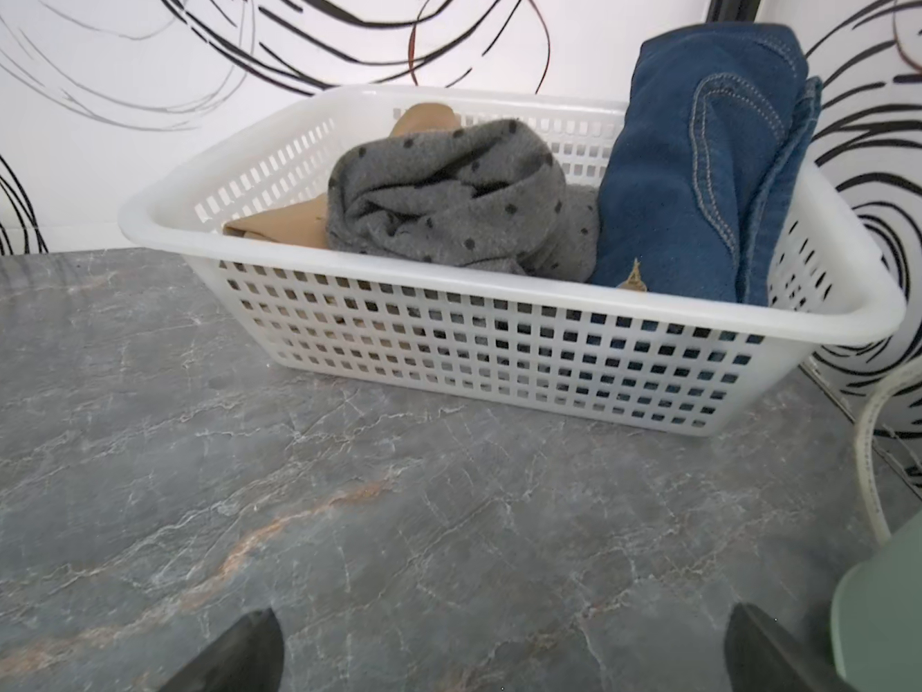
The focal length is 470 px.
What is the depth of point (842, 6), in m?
0.314
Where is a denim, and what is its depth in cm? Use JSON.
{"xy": [696, 189], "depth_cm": 22.9}
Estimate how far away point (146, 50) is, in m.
0.365
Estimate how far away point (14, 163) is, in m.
0.392
